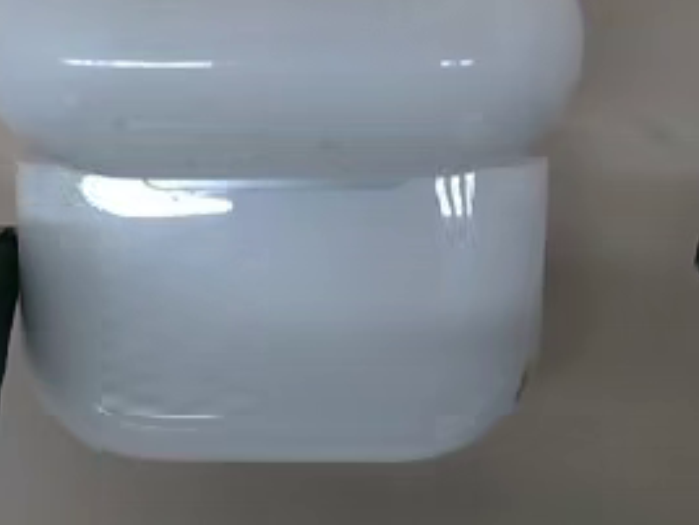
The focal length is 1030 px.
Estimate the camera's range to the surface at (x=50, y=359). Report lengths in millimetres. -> 92 mm.
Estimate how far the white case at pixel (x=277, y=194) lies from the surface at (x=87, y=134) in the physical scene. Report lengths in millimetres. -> 17 mm.
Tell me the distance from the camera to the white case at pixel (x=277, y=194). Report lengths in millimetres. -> 88 mm.
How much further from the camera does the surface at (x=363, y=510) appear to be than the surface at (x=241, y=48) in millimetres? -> 23 mm.
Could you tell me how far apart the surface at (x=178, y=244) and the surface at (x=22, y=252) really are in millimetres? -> 15 mm.
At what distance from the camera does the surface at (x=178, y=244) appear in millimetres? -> 88 mm.
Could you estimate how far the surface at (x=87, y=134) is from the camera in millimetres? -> 81 mm.
